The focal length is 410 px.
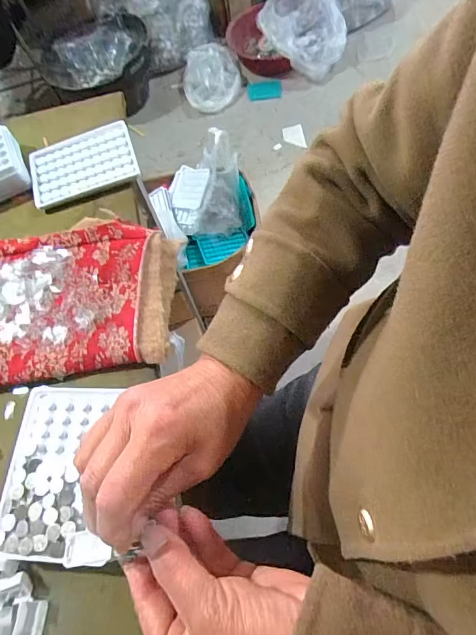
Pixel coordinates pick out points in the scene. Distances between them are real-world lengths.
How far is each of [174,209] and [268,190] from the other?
434 millimetres

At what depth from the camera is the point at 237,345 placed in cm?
28.0

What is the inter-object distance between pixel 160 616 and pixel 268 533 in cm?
36.0

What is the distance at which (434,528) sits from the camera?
176 millimetres

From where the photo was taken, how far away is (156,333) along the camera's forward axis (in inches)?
15.22

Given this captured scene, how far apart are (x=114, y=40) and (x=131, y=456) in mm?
1729

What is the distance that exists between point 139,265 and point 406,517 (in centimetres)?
33.0

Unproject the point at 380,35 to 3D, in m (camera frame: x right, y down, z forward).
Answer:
(0.554, -1.097, 1.602)

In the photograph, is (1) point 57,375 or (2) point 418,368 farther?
(1) point 57,375

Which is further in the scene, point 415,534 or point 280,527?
point 280,527

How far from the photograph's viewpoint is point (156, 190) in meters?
1.016

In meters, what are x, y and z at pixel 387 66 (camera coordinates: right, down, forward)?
(0.593, -0.993, 1.631)

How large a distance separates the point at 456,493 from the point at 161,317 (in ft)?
0.940

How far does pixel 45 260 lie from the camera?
1.430 ft

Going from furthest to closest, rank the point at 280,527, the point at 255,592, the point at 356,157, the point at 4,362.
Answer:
the point at 280,527
the point at 4,362
the point at 356,157
the point at 255,592

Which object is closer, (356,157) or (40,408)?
(356,157)

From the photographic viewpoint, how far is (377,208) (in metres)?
0.302

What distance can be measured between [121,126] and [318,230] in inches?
13.59

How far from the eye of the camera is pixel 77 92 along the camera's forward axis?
1459 millimetres

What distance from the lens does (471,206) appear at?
163mm

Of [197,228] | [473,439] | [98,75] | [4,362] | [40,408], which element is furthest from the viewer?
[98,75]

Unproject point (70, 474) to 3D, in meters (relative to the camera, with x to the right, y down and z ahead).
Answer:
(-0.131, 0.123, 0.323)

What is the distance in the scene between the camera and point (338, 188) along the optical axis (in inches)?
11.80
